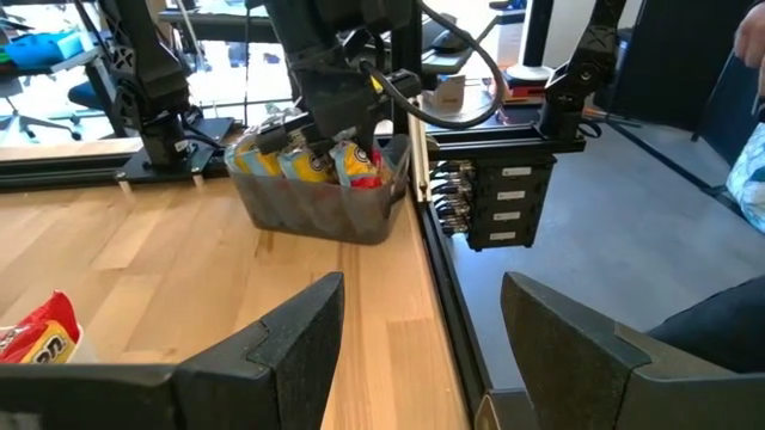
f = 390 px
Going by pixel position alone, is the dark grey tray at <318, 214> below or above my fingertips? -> Above
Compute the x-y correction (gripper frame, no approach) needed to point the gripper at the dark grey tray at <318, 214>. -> 3.5 in to the left; 3.6 in down
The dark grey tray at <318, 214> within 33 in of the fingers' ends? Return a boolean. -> True
